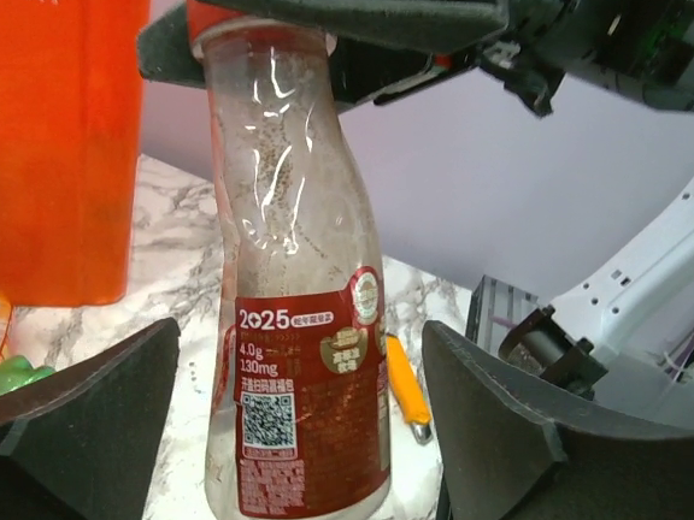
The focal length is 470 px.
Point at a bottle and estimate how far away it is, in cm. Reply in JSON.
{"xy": [296, 470], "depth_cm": 11.2}
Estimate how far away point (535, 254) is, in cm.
73.7
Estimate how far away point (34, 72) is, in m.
0.36
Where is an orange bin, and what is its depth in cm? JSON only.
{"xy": [36, 86], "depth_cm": 36.3}
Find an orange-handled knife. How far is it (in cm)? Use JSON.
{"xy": [406, 389], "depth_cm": 51.6}
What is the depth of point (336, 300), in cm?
11.4
